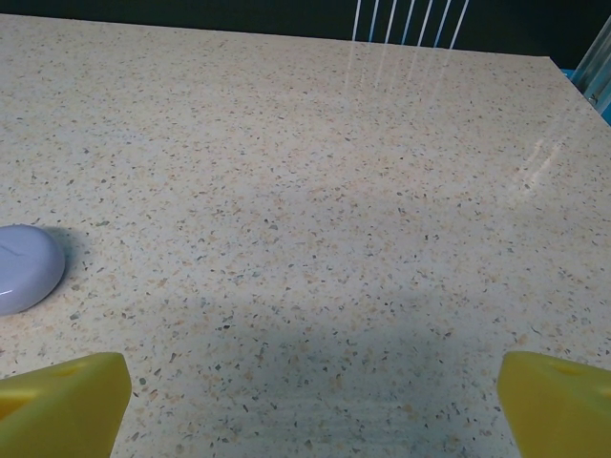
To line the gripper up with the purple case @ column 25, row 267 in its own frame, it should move 136 millimetres left and 21 millimetres down.
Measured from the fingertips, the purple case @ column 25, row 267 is 160 millimetres away.
